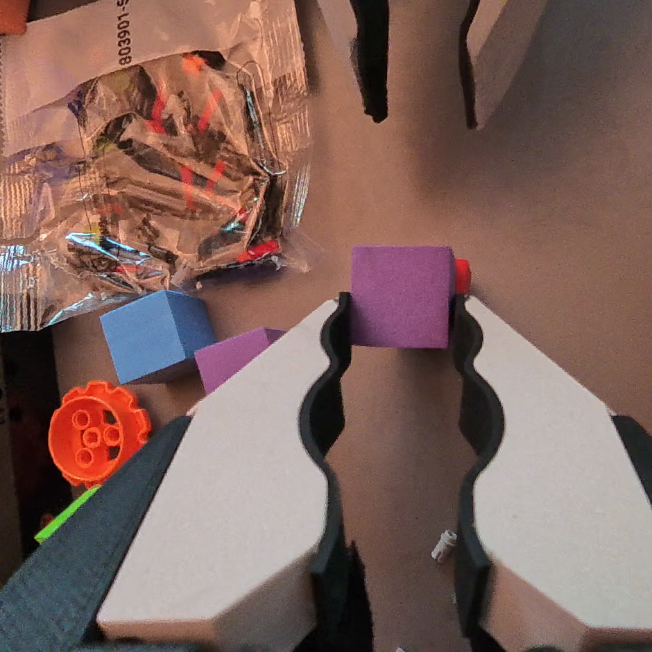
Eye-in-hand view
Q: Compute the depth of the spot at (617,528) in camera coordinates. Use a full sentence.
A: As far as I can tell, the spot at (617,528) is 2.7 inches from the camera.
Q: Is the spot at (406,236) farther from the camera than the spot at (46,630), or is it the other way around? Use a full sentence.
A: Between the spot at (406,236) and the spot at (46,630), the one lying at greater depth is the spot at (406,236).
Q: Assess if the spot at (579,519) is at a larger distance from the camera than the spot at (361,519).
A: Nope.
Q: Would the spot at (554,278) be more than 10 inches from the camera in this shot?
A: Nope.
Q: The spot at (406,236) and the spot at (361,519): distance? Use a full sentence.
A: The spot at (361,519) lies at a distance from the spot at (406,236) of about 4.0 inches.
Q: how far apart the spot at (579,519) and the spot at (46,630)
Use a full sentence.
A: Going straight from the spot at (579,519) to the spot at (46,630) covers 2.6 inches.
